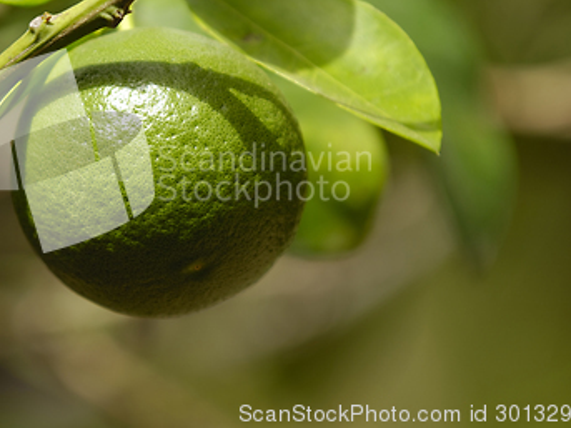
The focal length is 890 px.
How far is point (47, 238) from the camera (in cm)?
17.8
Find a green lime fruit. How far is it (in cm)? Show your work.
Location: (190, 175)
Opposite edges: (167, 315), (197, 35)
Size in the image = sqrt((197 - 167)^2 + (315 - 35)^2) = 282 px
Real size ≈ 5.5 cm
Depth = focal length * real size / size in the image = 890 * 5.5 / 282 = 17.4 cm
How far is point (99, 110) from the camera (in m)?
0.17
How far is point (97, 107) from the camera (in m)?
0.17
